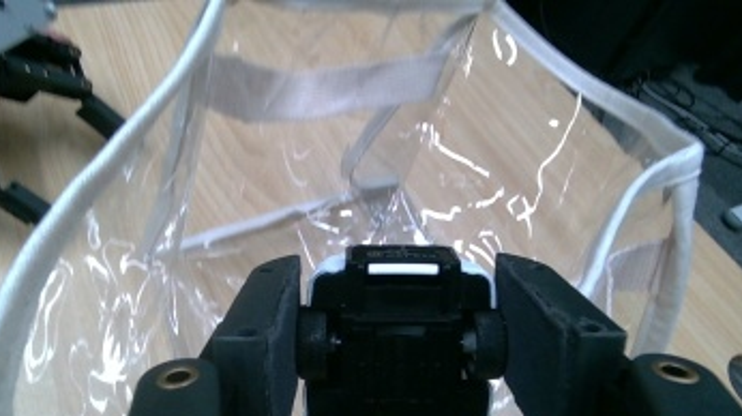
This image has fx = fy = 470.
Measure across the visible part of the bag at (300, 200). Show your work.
True span: about 22.3 cm
Edges: (22, 251), (680, 131)
Span in the image = sqrt((680 - 22)^2 + (251 - 131)^2) = 669 px
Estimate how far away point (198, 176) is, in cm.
34.6
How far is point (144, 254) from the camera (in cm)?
30.5
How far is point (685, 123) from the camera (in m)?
1.58
